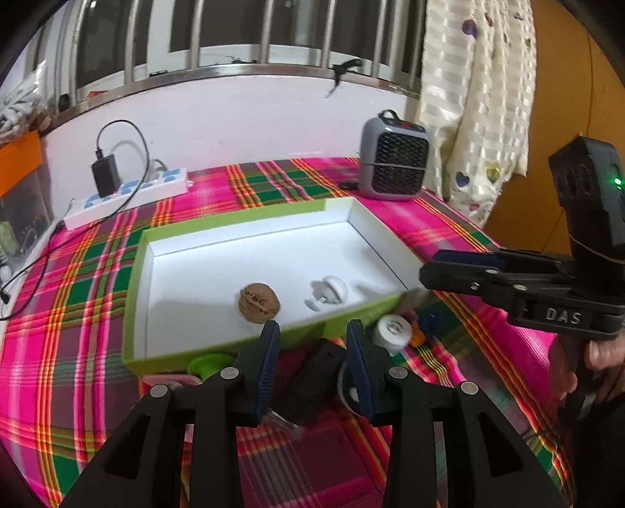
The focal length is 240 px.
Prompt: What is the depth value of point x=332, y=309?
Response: 0.195 meters

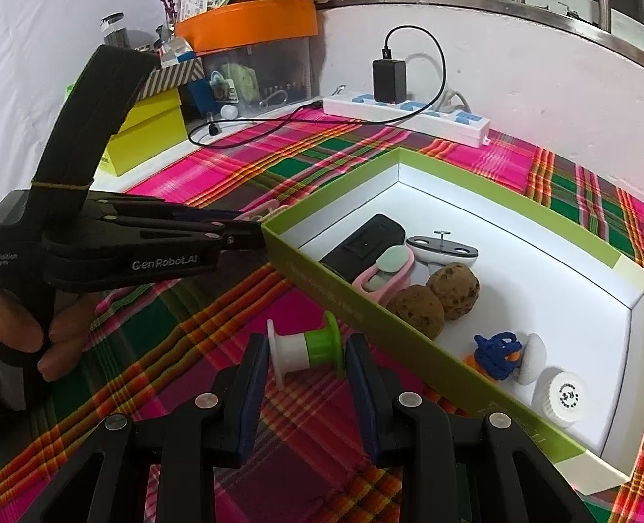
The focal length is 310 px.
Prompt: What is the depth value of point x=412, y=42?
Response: 0.397 meters

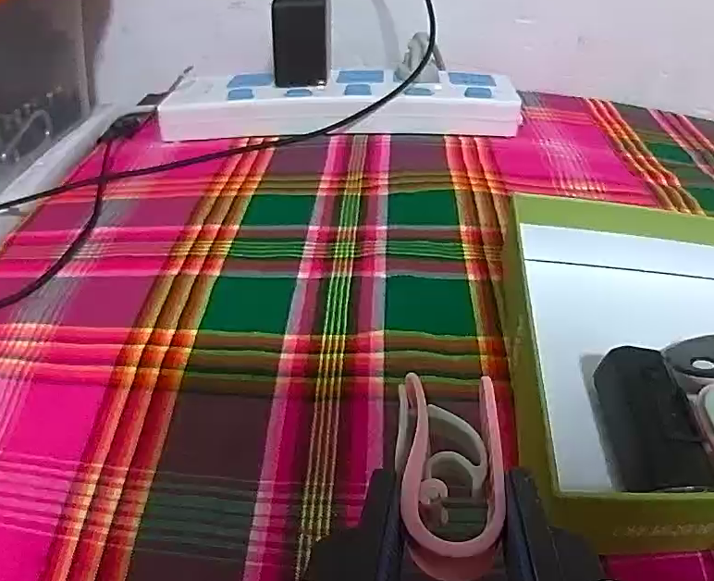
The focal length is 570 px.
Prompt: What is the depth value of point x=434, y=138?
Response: 0.373 meters

